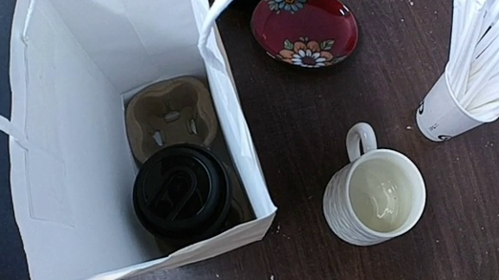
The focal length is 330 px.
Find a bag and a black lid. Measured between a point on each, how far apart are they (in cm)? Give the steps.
Bag: at (107, 26), depth ≈ 24.0 cm
Black lid: at (182, 194), depth ≈ 26.5 cm
Offset across the image ≈ 16.1 cm
Depth offset = 26.5 − 24.0 = 2.5 cm
Distance = √(offset across the image² + depth offset²) = √(16.1² + 2.5²) = 16.3 cm
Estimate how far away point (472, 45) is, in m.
0.267
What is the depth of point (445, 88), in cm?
31.7
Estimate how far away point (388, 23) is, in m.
0.456
